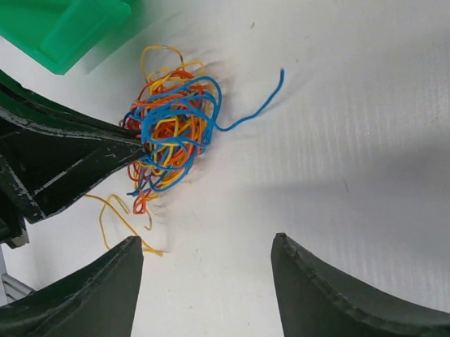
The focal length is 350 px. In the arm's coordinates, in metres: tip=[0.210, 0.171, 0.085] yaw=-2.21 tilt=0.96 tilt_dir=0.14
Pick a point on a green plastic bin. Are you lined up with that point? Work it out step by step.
Green plastic bin: pixel (55, 28)
Where the gripper would land if lowered straight down: (297, 202)
Gap right in the picture ≈ -0.187 m
Gap up in the picture ≈ 0.111 m
Picture right, in the arm's axes = (cos(yaw), sin(yaw)) = (cos(-2.21), sin(-2.21)) = (-0.597, -0.803)
Picture up, in the arm's axes = (-sin(yaw), cos(yaw)) = (0.803, -0.597)
Move = gap right × picture right + gap up × picture up = -0.187 × (-0.597, -0.803) + 0.111 × (0.803, -0.597) = (0.201, 0.084) m
Target = tip + move = (0.210, 0.171) + (0.201, 0.084) = (0.411, 0.255) m
Length of the move = √(0.201² + 0.084²) = 0.218 m
Lined up (within 0.02 m)? 0.218 ≥ 0.02, so no
